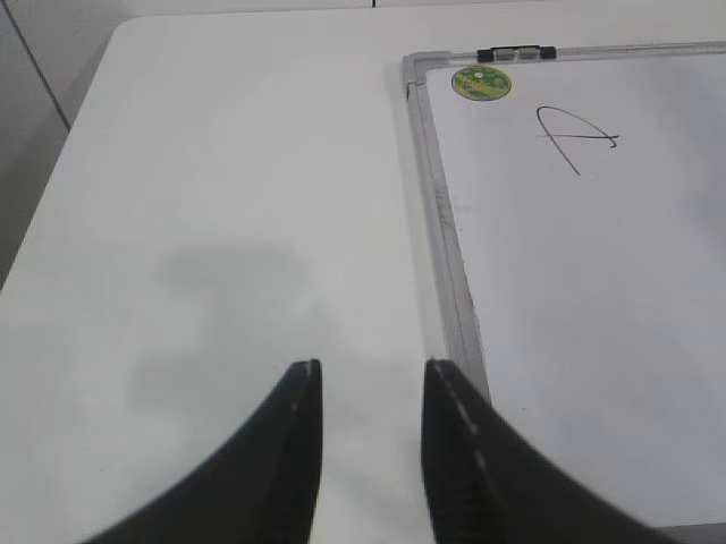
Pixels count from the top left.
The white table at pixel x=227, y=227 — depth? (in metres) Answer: It's 0.426 metres away.
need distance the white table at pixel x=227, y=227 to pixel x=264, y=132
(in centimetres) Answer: About 11.6 centimetres.
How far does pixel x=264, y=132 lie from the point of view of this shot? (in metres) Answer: Its depth is about 0.499 metres.
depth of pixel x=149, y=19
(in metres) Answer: Somewhere near 0.627 metres.
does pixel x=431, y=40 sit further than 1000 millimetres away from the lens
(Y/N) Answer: N.
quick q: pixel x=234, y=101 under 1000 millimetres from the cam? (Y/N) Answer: Y.
